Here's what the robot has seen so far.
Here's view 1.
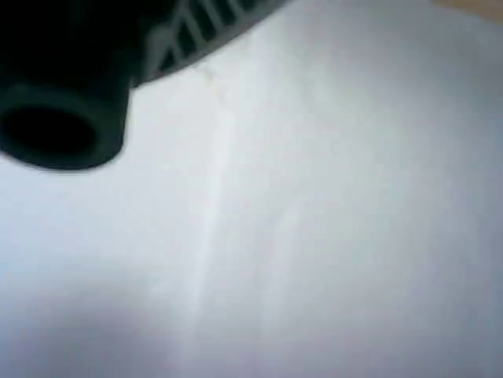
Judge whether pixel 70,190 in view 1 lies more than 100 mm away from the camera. Yep.
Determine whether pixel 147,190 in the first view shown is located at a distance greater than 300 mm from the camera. Nope.
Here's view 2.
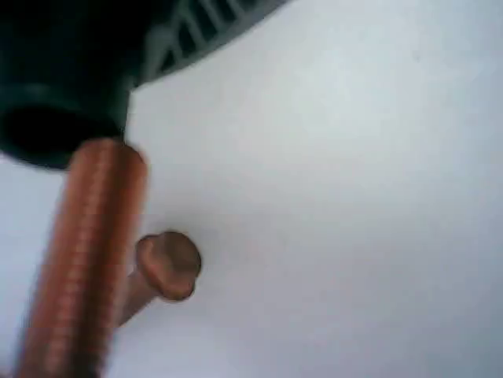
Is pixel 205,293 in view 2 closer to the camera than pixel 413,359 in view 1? Yep.
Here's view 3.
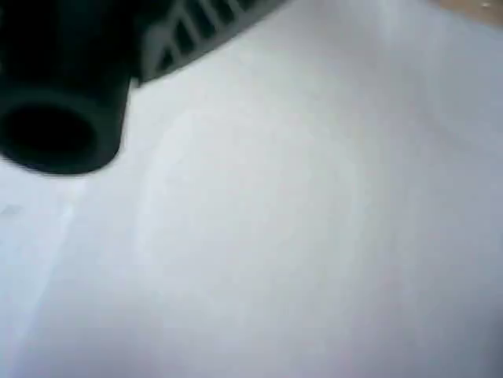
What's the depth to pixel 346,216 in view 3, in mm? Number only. 213
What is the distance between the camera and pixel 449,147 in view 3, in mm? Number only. 193
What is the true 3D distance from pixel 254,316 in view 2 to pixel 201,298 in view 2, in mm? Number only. 28
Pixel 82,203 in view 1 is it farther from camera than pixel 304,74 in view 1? Yep.
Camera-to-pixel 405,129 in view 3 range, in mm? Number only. 190
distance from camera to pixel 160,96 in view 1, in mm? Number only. 174
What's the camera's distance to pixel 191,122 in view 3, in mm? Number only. 189
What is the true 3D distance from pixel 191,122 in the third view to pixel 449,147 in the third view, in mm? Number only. 140
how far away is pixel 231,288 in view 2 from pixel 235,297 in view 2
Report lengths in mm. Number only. 5
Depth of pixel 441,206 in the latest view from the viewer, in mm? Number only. 208
